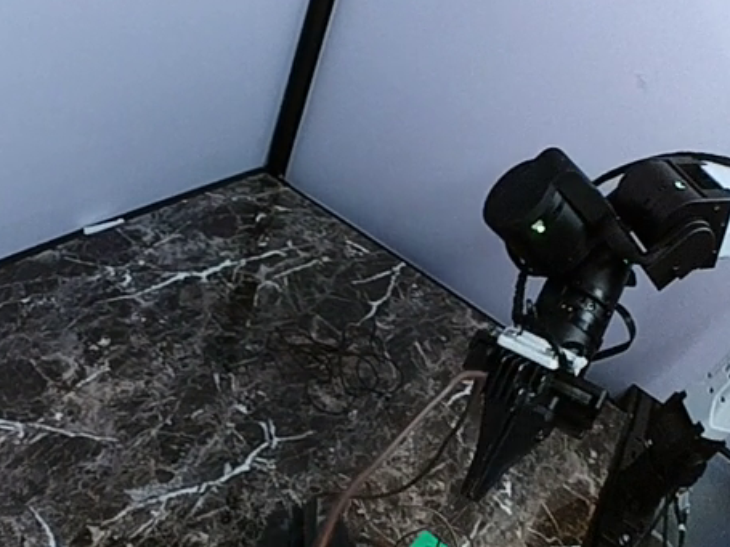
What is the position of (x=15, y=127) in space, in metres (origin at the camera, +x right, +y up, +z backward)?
(-0.386, 0.160, -0.510)

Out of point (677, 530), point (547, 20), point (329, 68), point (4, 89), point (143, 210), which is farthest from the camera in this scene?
point (329, 68)

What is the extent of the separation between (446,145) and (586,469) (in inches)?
19.76

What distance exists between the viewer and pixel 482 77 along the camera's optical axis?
74.9 cm

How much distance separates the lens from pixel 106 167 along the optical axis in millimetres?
667

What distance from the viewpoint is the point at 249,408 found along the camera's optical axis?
1.781 feet

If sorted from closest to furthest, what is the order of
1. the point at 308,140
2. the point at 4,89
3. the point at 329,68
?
the point at 4,89 < the point at 329,68 < the point at 308,140

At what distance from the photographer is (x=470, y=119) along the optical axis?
2.571ft

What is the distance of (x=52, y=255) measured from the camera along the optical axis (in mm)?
604

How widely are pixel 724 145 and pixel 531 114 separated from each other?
0.275 meters

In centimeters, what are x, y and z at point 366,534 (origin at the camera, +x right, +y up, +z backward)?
(0.7, -24.1, -47.1)

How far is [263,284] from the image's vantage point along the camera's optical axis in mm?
701

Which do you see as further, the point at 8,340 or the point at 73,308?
the point at 73,308

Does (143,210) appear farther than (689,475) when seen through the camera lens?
Yes

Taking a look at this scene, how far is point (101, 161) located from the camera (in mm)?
652

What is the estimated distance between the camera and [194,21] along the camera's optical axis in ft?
2.130

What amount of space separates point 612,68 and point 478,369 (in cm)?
54.6

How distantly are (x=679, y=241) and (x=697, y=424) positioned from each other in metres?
0.294

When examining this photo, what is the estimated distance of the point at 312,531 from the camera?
0.084 meters

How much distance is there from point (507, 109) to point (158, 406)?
0.597 m

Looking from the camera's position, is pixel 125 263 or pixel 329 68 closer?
pixel 125 263

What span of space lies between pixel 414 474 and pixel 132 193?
538 mm

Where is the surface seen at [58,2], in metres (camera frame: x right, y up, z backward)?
(-0.318, 0.286, -0.467)
